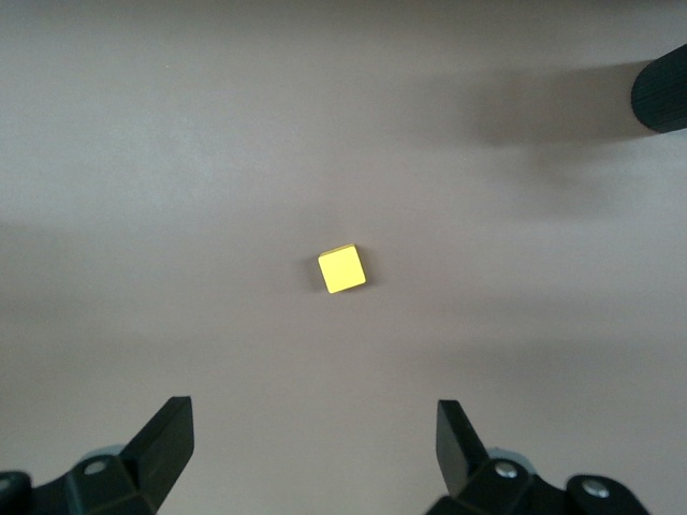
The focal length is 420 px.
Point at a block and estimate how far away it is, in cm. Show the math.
Location: (342, 268)
Opposite edges: (335, 249), (348, 288)
Apparent size = √((348 - 335)² + (288 - 249)²) = 41 px
Real size ≈ 5.3 cm
Depth = focal length · real size / apparent size = 420 · 5.3 / 41 = 54.3 cm
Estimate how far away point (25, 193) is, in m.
0.575
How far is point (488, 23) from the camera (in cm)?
53.5
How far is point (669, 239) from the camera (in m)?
0.560
